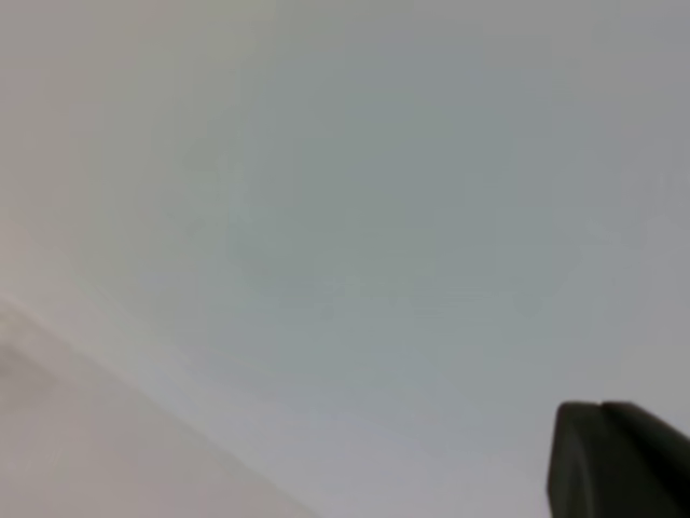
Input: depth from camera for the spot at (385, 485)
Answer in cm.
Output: 64.9 cm
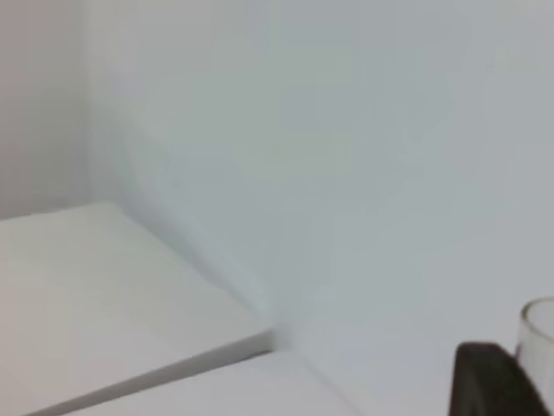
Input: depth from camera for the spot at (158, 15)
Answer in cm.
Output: 95.1 cm
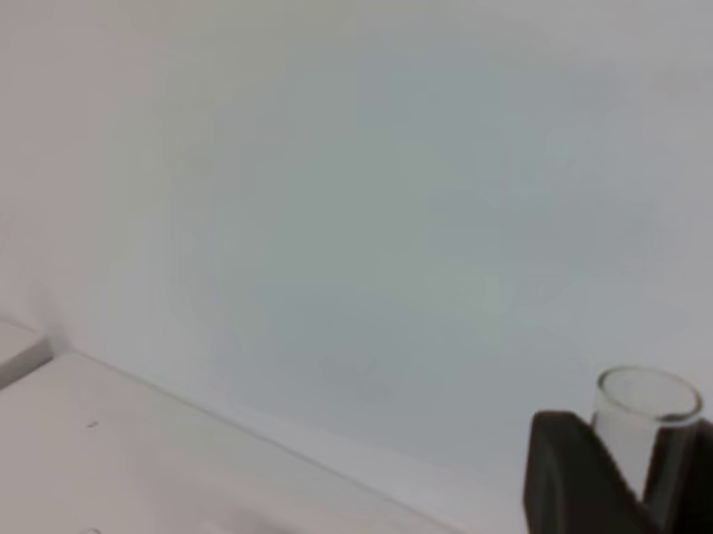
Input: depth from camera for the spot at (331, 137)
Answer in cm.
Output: 46.4 cm
